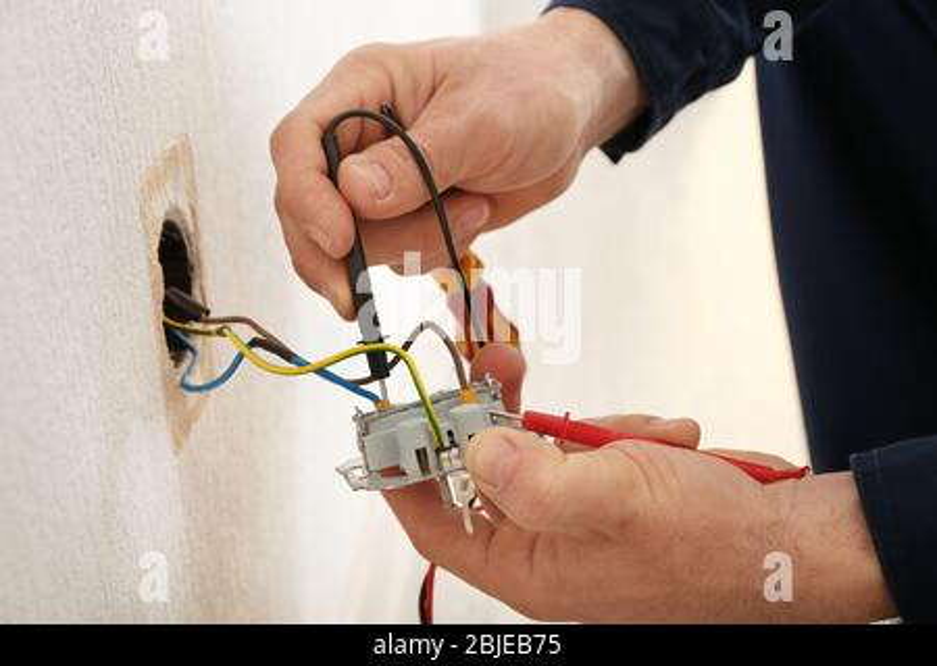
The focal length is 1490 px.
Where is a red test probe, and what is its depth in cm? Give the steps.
Pixel: (606, 438)
Opposite edges: (498, 413), (802, 475)
Apparent size = sqrt((802 - 498)**2 + (475 - 413)**2) = 310 px
True size ~ 13.1 cm
Depth = focal length * true size / apparent size = 1490 * 13.1 / 310 = 63.0 cm
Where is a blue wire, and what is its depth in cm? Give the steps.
Pixel: (238, 365)
Opposite edges: (188, 365), (380, 398)
Apparent size = sqrt((380 - 188)**2 + (398 - 365)**2) = 195 px
True size ~ 8.7 cm
Depth = focal length * true size / apparent size = 1490 * 8.7 / 195 = 66.5 cm
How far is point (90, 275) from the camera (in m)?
0.573
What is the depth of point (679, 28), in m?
0.839
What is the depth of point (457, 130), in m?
0.690
